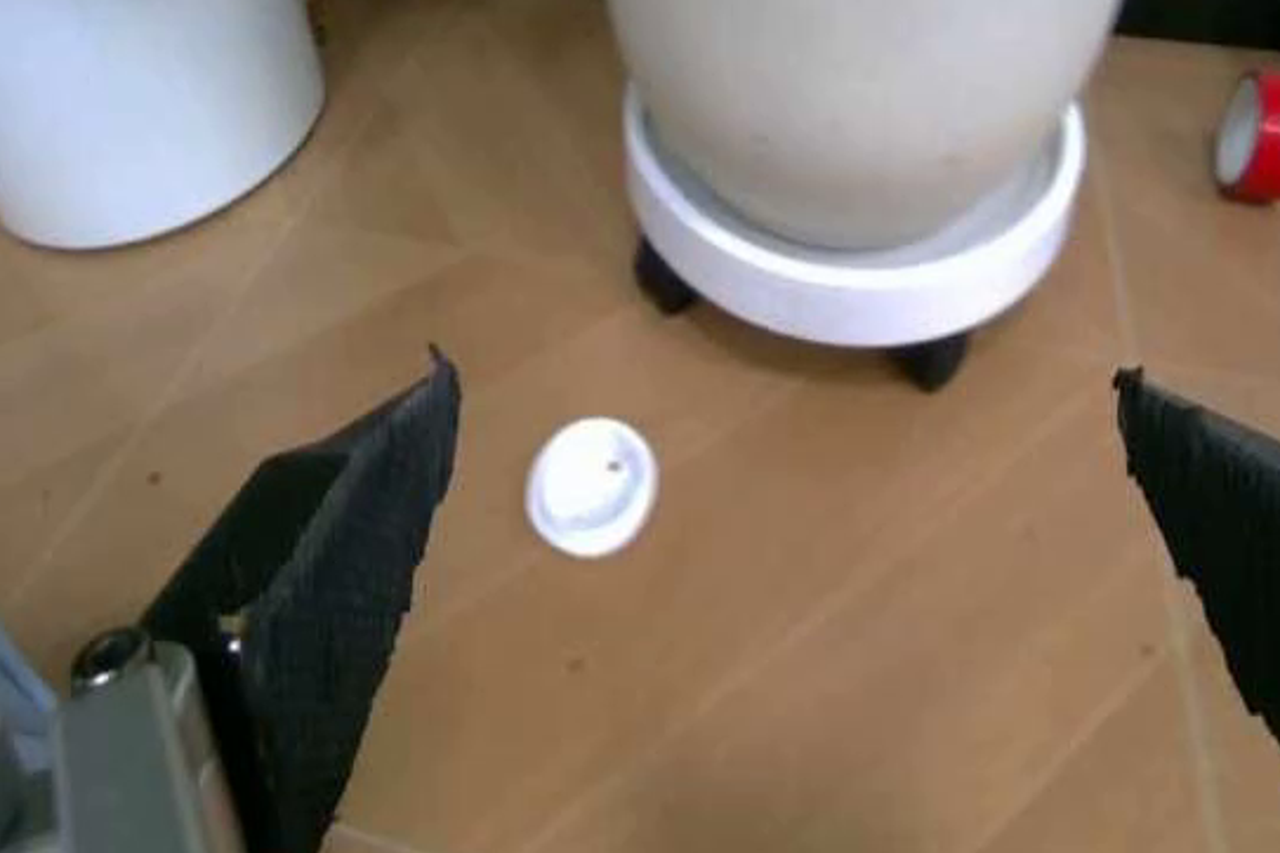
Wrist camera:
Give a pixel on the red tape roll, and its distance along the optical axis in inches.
(1267, 130), 27.5 inches
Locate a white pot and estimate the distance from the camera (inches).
(866, 24), 17.3 inches
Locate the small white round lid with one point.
(592, 486)
